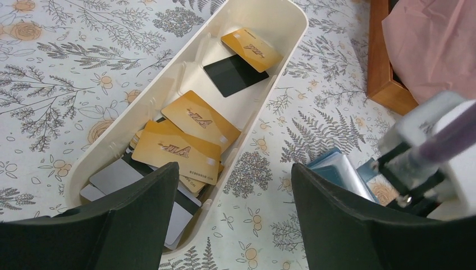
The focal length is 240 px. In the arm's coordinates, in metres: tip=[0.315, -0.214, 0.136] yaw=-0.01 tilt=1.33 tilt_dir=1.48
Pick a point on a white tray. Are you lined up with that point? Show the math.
White tray: at (275, 18)
Spot straight below the gripper: (208, 195)
Gap right in the image ≈ 0.080 m
Gap up in the image ≈ 0.255 m
Image right, in the arm's axes = (cos(yaw), sin(yaw)) = (cos(-0.01), sin(-0.01)) = (1.000, -0.010)
Image up, in the arm's axes = (-sin(yaw), cos(yaw)) = (0.010, 1.000)
Move = gap right × image right + gap up × image up = 0.080 × (1.000, -0.010) + 0.255 × (0.010, 1.000) = (0.083, 0.254) m
Target = tip + move = (0.315, -0.214) + (0.083, 0.254) = (0.398, 0.040) m
Distance to move = √(0.083² + 0.254²) = 0.267 m
Lined up (within 0.02 m)? 0.267 ≥ 0.02, so no
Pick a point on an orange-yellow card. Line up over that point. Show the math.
Orange-yellow card: at (258, 53)
Spot straight below the gripper: (208, 195)
Gap right in the image ≈ 0.066 m
Gap up in the image ≈ 0.213 m
Image right, in the arm's axes = (cos(yaw), sin(yaw)) = (cos(-0.01), sin(-0.01)) = (1.000, -0.010)
Image up, in the arm's axes = (-sin(yaw), cos(yaw)) = (0.010, 1.000)
Move = gap right × image right + gap up × image up = 0.066 × (1.000, -0.010) + 0.213 × (0.010, 1.000) = (0.068, 0.212) m
Target = tip + move = (0.315, -0.214) + (0.068, 0.212) = (0.383, -0.002) m
Distance to move = √(0.068² + 0.212²) = 0.223 m
Already lined up (within 0.02 m)? 0.223 ≥ 0.02, so no
